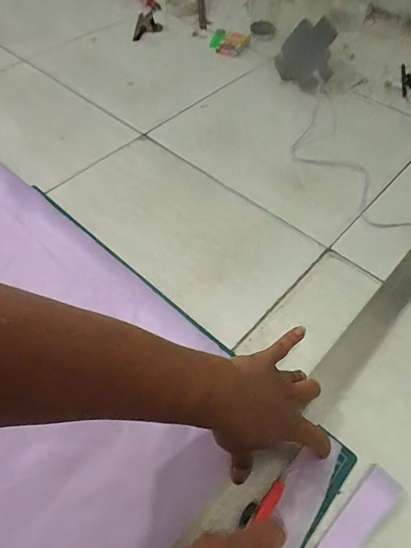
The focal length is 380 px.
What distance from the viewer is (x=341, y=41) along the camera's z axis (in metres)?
0.872

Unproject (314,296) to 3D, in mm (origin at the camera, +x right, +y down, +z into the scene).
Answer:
(143, 29, 498)

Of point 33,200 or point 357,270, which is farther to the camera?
point 33,200

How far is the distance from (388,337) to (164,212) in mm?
359

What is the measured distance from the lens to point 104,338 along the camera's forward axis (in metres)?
0.239

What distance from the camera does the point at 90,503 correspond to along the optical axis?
0.356m

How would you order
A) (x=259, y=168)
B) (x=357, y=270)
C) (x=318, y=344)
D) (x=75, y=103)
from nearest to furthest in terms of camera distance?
(x=318, y=344), (x=357, y=270), (x=259, y=168), (x=75, y=103)

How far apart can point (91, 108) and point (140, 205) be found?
0.913 feet

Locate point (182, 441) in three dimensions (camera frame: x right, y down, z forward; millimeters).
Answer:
(-24, 171, 385)

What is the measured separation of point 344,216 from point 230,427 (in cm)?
40.1

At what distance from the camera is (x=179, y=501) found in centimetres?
36.1

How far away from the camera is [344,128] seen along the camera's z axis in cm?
69.7

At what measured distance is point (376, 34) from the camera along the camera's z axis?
35.35 inches

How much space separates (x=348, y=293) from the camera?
19.49 inches

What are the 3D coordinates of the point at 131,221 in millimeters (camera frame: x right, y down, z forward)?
(-114, -81, 585)

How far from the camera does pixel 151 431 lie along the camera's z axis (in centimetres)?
38.8

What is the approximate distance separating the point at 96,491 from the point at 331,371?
0.907 feet

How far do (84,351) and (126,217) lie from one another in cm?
38.9

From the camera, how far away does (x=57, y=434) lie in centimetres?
38.5

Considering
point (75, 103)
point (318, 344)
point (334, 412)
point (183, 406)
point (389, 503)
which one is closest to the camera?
point (183, 406)

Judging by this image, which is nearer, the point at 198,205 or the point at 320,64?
the point at 198,205

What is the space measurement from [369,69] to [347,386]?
713 mm

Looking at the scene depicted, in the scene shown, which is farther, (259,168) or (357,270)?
(259,168)
